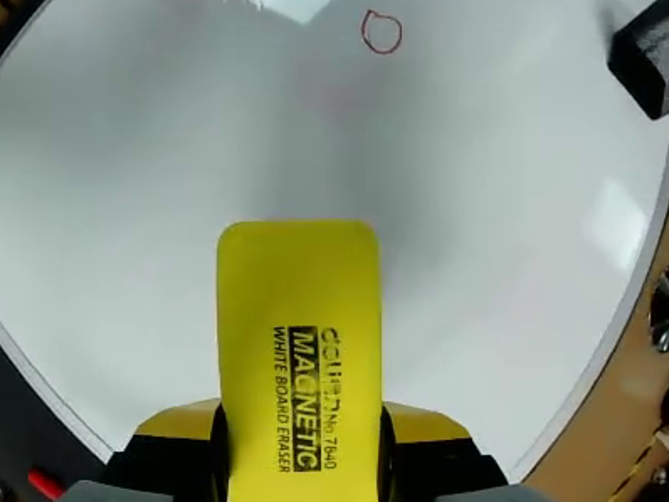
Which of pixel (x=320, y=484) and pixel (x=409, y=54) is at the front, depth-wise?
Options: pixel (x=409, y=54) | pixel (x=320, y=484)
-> pixel (x=320, y=484)
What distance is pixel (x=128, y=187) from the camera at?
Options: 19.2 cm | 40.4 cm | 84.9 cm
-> 19.2 cm
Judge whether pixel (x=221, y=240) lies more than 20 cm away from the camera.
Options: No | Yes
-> No
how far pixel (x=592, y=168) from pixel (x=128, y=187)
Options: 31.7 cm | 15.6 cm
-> 31.7 cm
